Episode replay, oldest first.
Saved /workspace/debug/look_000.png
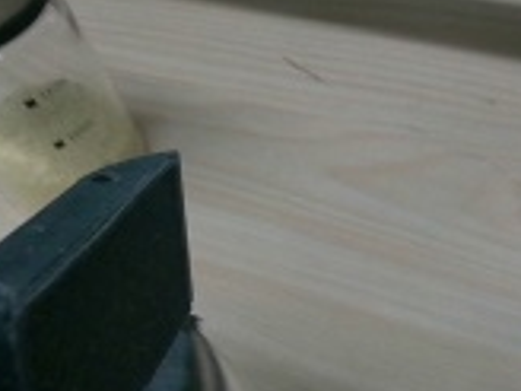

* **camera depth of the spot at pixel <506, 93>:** 28.8 centimetres
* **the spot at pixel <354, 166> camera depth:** 28.5 centimetres
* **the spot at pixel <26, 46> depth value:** 24.9 centimetres
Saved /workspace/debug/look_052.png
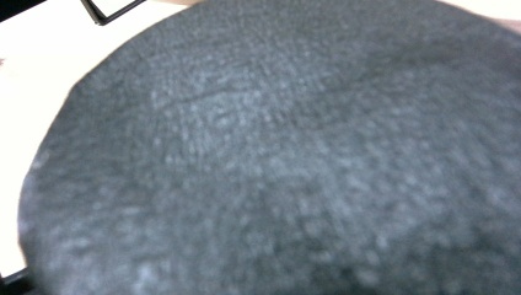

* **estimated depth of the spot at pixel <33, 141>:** 20.2 centimetres
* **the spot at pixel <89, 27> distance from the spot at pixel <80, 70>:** 10.5 centimetres
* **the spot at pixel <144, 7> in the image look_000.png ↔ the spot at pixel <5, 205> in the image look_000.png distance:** 13.7 centimetres
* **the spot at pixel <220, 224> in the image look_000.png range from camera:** 28.5 centimetres
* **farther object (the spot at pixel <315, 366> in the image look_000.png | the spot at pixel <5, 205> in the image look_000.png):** the spot at pixel <5, 205> in the image look_000.png
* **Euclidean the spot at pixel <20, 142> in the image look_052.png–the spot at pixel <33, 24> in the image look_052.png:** 26.3 centimetres
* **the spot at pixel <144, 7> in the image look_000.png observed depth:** 39.8 centimetres
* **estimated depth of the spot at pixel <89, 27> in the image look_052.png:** 33.0 centimetres
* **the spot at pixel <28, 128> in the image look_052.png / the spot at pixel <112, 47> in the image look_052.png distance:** 12.1 centimetres
